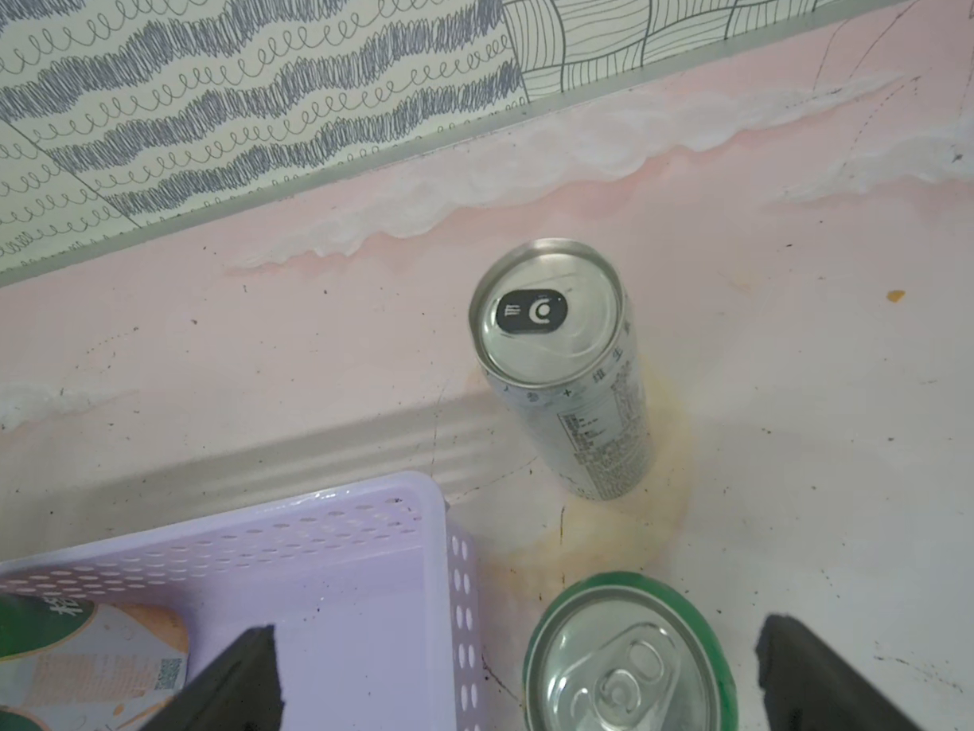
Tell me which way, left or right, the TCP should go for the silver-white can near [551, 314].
right

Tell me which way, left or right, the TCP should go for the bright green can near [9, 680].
left

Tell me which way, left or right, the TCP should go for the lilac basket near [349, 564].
left

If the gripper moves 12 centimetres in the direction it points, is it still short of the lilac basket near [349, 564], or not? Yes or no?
Yes.

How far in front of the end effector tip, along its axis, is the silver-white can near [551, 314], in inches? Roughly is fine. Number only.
4

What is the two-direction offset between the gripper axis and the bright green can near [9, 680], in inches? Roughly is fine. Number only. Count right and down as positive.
-8, 5

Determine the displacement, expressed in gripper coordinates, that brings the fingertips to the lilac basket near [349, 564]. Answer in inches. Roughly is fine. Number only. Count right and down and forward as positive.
-4, 6, 6

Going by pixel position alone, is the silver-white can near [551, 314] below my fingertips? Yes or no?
No.

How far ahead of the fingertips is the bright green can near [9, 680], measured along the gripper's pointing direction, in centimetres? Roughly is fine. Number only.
8

